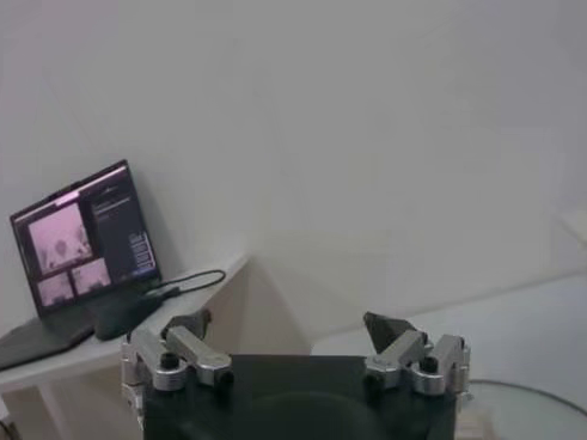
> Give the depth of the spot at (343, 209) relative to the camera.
around 73.5 cm
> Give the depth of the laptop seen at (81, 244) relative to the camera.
around 84.0 cm
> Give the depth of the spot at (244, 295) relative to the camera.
around 81.7 cm
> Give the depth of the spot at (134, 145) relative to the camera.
around 81.5 cm
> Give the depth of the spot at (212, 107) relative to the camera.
around 76.0 cm
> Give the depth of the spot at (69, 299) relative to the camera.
around 85.3 cm
